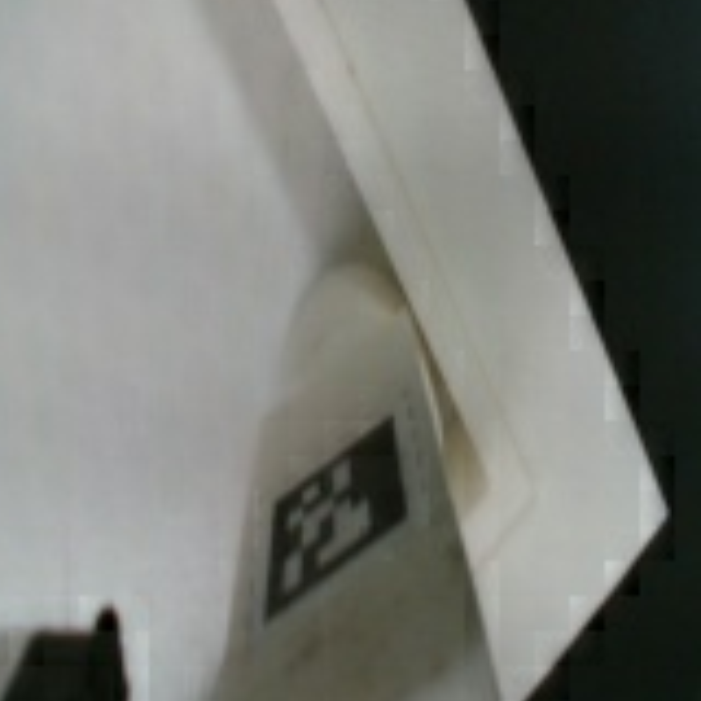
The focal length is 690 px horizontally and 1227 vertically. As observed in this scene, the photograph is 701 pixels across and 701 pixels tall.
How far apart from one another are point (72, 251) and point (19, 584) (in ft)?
0.163

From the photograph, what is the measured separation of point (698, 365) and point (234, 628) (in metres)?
0.129

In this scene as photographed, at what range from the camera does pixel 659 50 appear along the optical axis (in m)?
0.157

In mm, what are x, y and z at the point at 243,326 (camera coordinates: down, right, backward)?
(-3, -25, -163)

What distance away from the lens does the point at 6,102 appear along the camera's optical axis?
15.3cm

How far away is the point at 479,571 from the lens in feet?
0.482

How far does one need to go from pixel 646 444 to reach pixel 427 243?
7.6 cm

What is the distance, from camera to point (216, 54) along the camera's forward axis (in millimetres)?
152

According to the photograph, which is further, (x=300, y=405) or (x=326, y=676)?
(x=300, y=405)

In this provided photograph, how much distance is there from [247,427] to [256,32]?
5.2 centimetres

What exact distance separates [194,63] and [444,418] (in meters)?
0.070

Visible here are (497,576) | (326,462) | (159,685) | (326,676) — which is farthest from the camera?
(159,685)

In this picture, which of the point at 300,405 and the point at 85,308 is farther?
the point at 85,308

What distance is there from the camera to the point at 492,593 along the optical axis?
14.8 cm

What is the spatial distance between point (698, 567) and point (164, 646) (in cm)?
13.8

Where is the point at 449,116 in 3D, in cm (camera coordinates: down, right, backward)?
(-2.5, 1.9, -12.9)

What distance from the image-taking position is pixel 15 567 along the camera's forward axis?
0.172 metres

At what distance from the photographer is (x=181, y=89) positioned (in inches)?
6.04

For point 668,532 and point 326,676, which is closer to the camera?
point 326,676

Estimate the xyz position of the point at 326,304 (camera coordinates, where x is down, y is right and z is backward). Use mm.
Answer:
(-6, -5, -151)

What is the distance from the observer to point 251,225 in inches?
6.27

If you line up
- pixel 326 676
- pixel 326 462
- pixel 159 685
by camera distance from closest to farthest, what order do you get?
pixel 326 676
pixel 326 462
pixel 159 685

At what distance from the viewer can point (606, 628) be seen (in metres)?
0.183
